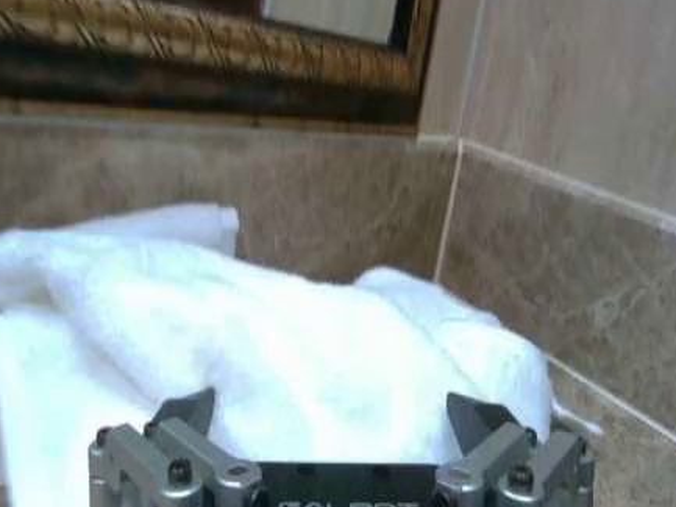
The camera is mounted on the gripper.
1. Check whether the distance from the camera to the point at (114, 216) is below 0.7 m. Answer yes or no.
Yes.
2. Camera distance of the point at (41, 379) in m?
0.193 m.
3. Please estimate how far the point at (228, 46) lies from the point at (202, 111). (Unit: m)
0.036 m.
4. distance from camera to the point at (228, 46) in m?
0.308 m.
